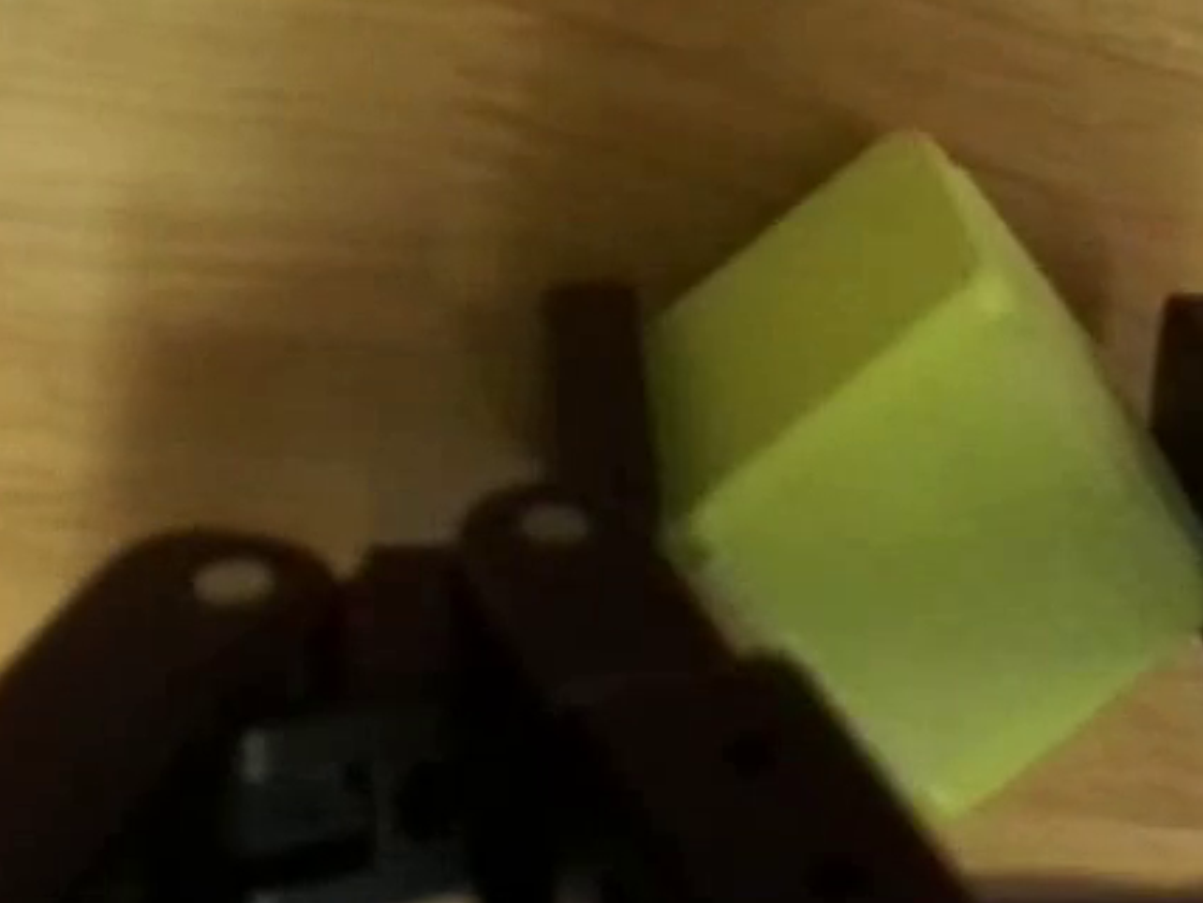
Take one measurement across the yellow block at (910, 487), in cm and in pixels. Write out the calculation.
Real size ~ 4.4 cm
Endpoints: (736, 251), (1086, 724)
Size in pixels = sqrt((1086 - 736)**2 + (724 - 251)**2) = 588 px
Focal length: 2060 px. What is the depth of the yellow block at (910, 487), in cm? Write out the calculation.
Distance from the camera = focal length * real size / size in pixels = 2060 * 4.4 / 588 = 15.4 cm
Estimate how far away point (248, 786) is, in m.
0.110
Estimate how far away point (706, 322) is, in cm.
15.9
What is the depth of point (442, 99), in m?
0.160
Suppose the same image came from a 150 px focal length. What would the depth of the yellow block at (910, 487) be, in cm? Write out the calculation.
Distance from the camera = focal length * real size / size in pixels = 150 * 4.4 / 588 = 1.1 cm
